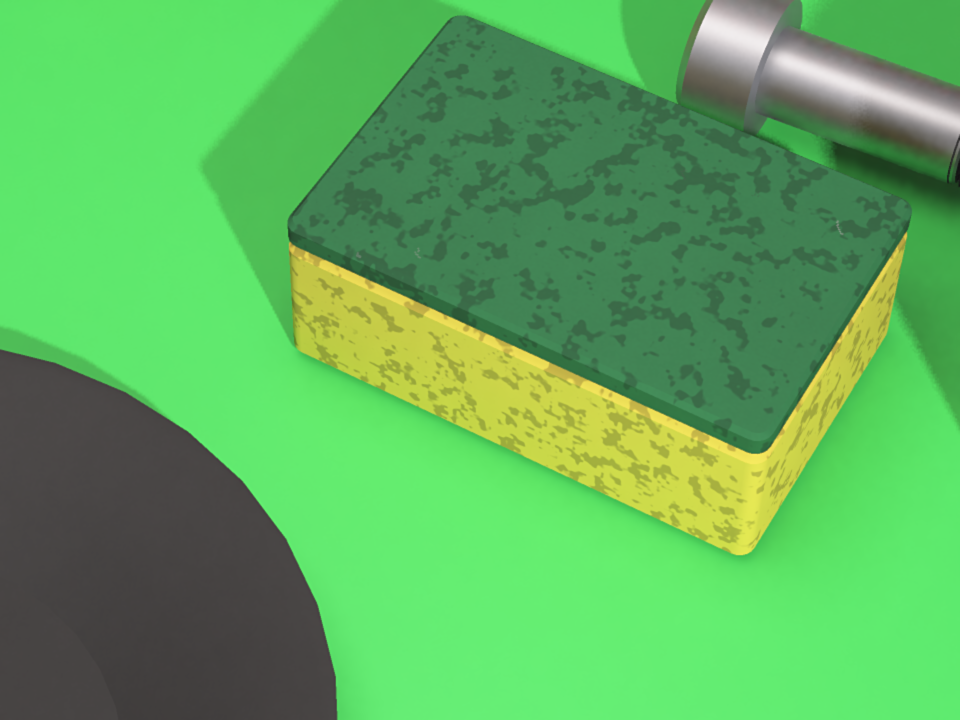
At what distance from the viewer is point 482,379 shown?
54.3cm

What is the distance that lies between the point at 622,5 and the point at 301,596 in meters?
0.181

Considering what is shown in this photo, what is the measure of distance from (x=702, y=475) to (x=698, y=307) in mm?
31

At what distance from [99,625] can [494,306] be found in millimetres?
93

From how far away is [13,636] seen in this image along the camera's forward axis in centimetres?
52.5

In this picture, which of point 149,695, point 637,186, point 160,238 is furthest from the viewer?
point 160,238

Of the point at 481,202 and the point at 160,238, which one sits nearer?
the point at 481,202

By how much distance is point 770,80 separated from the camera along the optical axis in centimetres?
59.0

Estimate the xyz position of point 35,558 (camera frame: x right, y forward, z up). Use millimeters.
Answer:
(-82, 533, -37)

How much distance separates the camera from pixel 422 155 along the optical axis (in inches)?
21.71

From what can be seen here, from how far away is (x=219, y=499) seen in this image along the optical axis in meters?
0.527

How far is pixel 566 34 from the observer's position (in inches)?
24.67

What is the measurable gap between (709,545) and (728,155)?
75 millimetres

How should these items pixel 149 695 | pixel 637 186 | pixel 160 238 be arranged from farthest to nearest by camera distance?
pixel 160 238
pixel 637 186
pixel 149 695

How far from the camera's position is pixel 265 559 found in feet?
1.702

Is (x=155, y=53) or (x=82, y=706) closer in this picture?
(x=82, y=706)

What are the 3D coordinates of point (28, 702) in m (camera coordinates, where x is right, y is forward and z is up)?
(-0.081, 0.516, -0.061)

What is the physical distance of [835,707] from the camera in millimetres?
523

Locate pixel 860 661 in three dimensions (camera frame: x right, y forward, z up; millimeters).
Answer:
(70, 529, -55)

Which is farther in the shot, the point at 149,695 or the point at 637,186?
the point at 637,186

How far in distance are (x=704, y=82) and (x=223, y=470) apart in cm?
13.5

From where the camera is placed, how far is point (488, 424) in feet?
1.814

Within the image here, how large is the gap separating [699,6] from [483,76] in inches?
3.38
